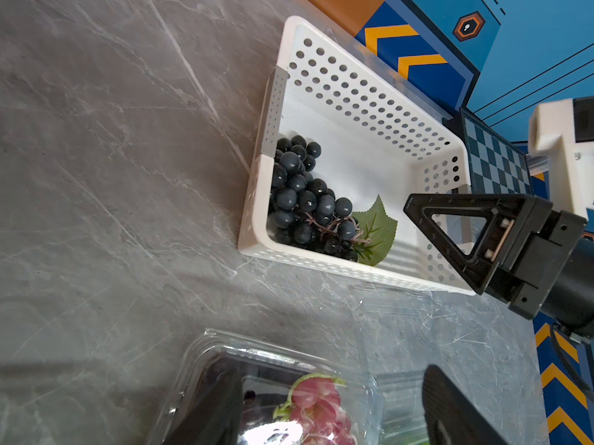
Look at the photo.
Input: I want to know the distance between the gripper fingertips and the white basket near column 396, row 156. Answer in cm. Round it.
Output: Around 38 cm.
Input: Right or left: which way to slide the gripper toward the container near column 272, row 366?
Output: Left.
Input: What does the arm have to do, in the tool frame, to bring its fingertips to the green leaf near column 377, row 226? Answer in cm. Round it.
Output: Right 5 cm / down 5 cm / forward 21 cm.
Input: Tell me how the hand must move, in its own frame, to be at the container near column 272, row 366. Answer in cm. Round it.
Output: Left 4 cm / down 8 cm / forward 7 cm.
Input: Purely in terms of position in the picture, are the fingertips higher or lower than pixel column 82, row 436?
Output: Higher.
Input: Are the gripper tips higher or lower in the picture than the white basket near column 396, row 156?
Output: Lower.
